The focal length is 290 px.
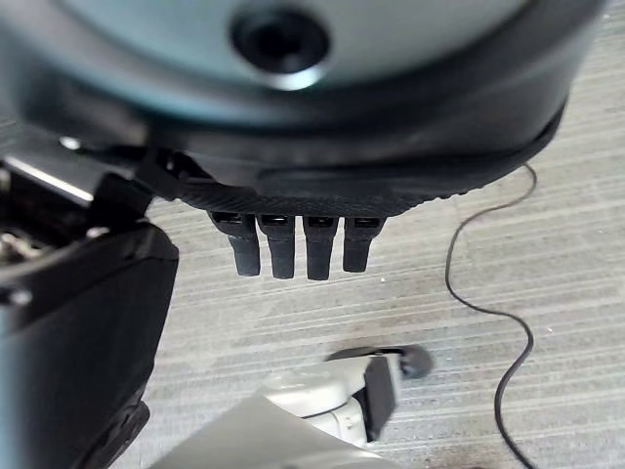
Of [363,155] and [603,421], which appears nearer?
[363,155]

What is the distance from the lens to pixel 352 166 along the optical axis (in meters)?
0.07

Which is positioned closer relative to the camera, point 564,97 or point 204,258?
point 564,97

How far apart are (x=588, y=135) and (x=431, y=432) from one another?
0.70m

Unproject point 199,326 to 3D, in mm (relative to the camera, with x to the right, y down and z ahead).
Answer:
(-260, 191, 684)

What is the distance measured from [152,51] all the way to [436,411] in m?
0.66

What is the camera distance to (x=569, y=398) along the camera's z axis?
1.703ft

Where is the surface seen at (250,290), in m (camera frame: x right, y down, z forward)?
(-0.143, 0.108, 0.688)

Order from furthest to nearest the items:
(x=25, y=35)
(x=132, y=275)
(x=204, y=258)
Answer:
1. (x=204, y=258)
2. (x=132, y=275)
3. (x=25, y=35)

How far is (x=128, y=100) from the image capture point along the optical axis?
0.148ft

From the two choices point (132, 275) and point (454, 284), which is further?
point (454, 284)

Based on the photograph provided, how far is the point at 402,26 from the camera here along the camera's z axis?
42 millimetres

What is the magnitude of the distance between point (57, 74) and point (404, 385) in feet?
2.10

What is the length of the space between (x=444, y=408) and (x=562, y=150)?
1.957ft

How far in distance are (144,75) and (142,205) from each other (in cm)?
2.7

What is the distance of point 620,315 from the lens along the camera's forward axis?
0.54 m

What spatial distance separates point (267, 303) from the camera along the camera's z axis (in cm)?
67.0

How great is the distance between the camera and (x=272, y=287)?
2.229 feet

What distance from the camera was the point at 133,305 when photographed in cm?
6.3

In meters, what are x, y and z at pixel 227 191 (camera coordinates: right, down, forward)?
(-0.023, -0.014, 0.079)

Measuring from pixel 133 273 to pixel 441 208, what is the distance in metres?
0.68

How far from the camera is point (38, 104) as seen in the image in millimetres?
45

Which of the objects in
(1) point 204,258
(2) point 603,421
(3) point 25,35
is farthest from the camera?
(1) point 204,258
